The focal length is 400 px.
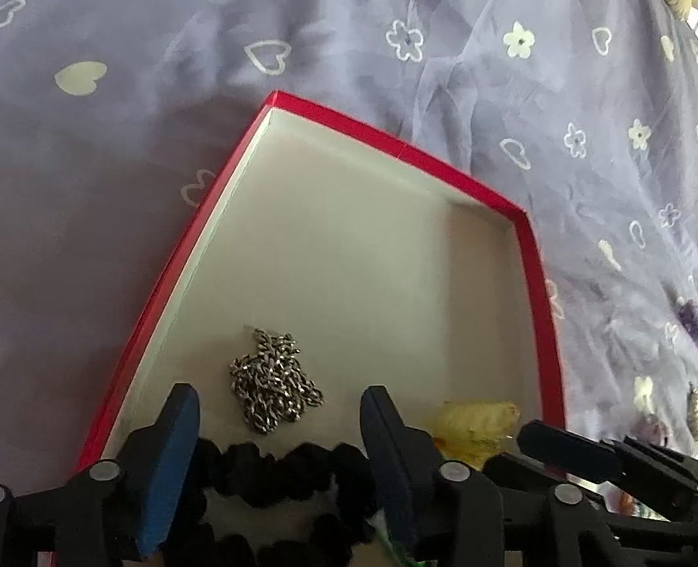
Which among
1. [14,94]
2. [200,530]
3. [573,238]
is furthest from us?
[573,238]

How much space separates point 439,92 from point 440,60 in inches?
1.61

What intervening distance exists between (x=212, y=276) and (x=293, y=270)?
4.2 cm

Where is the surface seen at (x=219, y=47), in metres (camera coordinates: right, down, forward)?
(-0.093, -0.186, 0.264)

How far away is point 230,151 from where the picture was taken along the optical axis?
0.743ft

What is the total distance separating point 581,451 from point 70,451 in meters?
0.220

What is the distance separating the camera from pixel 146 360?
0.136 metres

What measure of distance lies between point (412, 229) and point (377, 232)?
0.099 feet

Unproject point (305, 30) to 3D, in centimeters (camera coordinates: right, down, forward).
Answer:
(-2.7, -20.9, 28.5)

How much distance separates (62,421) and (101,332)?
0.041m

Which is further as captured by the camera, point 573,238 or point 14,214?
point 573,238

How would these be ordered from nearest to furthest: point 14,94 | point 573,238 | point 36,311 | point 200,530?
1. point 200,530
2. point 36,311
3. point 14,94
4. point 573,238

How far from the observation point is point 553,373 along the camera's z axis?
8.43 inches

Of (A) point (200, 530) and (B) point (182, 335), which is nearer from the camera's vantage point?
(A) point (200, 530)

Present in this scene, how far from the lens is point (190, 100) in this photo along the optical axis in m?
0.236

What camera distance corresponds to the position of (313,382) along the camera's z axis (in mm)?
173

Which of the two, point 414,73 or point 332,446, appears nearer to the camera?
point 332,446

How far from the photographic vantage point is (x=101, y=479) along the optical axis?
64mm

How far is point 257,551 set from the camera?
4.62 inches

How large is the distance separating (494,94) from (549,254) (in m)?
0.183

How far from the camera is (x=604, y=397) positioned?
25.6cm

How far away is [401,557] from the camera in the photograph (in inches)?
5.43

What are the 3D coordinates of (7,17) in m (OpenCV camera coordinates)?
(-0.271, -0.233, 0.187)
